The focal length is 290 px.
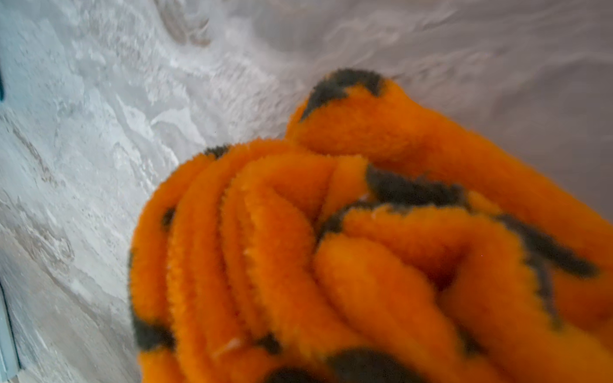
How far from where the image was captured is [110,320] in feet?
0.718

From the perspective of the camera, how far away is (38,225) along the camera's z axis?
0.808ft

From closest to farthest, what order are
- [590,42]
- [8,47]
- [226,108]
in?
[590,42] → [226,108] → [8,47]

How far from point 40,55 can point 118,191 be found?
0.312 ft

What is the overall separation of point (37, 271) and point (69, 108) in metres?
0.218

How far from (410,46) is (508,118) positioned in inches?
1.18

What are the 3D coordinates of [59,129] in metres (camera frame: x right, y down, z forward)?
(-0.165, -0.038, 0.183)

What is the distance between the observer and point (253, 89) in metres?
0.110

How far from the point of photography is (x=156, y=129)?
139 mm

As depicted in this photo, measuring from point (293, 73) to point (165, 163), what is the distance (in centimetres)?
8.0

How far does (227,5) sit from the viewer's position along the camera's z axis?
107 millimetres

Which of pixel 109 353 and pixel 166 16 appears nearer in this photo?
pixel 166 16

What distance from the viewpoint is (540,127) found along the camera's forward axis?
0.076 meters

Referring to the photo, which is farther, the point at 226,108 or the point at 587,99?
the point at 226,108

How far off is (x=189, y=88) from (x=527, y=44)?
0.112 metres

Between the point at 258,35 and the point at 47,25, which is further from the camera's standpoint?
the point at 47,25

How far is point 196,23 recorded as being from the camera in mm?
114

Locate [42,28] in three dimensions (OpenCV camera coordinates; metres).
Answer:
(-0.156, -0.089, 0.165)

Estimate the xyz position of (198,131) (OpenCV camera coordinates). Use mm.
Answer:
(-48, -24, 126)

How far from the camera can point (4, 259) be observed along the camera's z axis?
0.338 m

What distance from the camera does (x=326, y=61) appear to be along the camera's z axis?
9.6 cm

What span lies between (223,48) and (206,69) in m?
0.012

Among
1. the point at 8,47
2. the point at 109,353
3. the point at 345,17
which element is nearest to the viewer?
the point at 345,17
